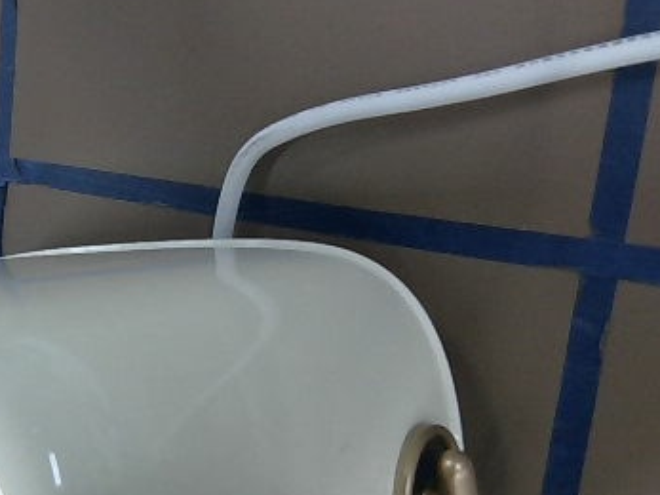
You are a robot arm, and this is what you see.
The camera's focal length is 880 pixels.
Question: Find the depth of the spot at pixel (244,315).
Answer: about 201 mm

Question: does the spot at pixel (622,206) sit further than 100 mm away from the lens
Answer: yes

Question: hey which is further back, the spot at pixel (187,166) or the spot at pixel (447,353)
Answer: the spot at pixel (187,166)

Question: How far into the scene is the spot at pixel (487,261), counting from the camera?
Answer: about 266 mm

Question: Distance from the spot at pixel (407,415) to the spot at pixel (487,261)?
Answer: about 60 mm

